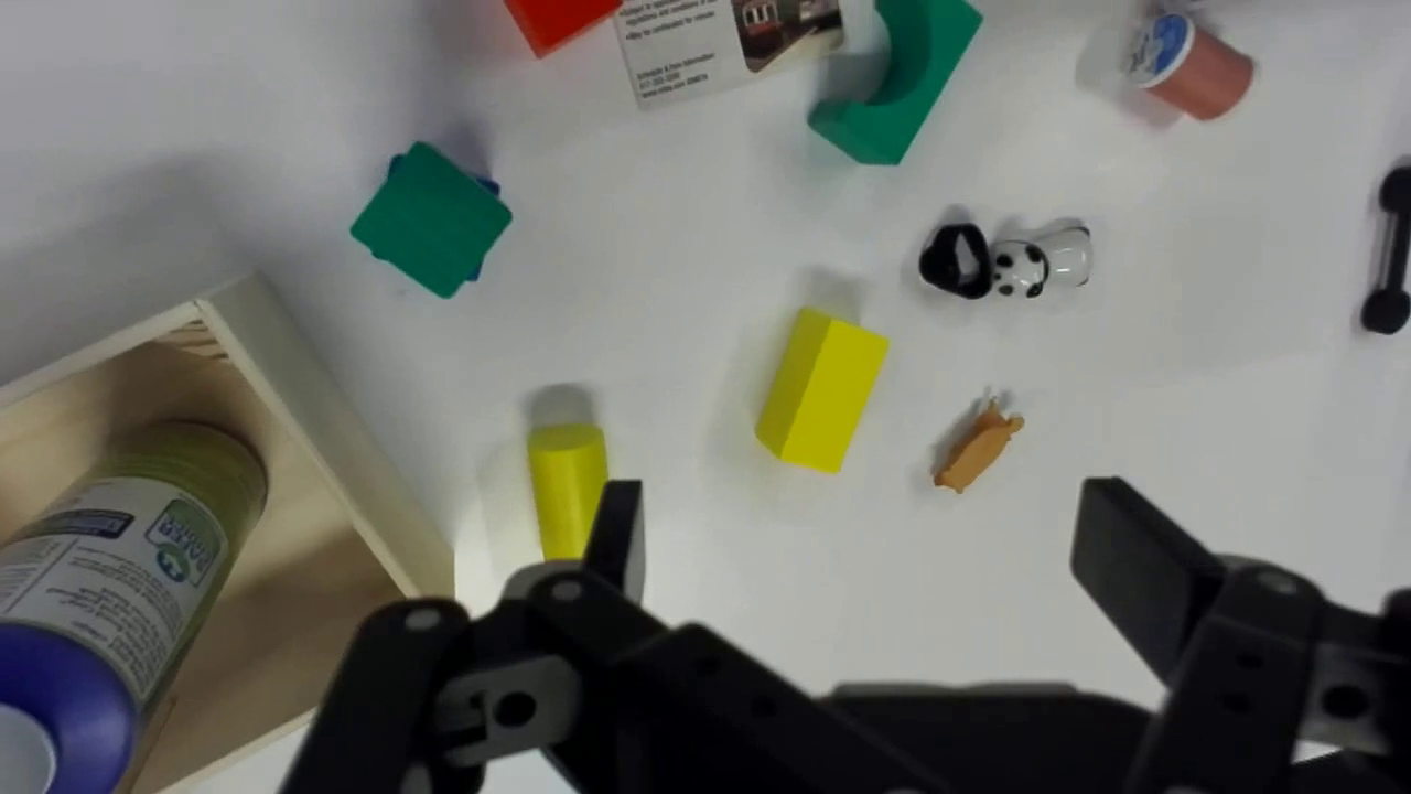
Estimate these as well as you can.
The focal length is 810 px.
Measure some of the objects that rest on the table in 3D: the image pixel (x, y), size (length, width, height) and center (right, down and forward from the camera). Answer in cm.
yellow rectangular block: [825, 378], [5.8, 3.1, 3.0], [4.3, -0.4, 32.7] cm
panda figurine: [1063, 257], [4.9, 2.3, 1.8], [14.4, -5.8, 34.8] cm

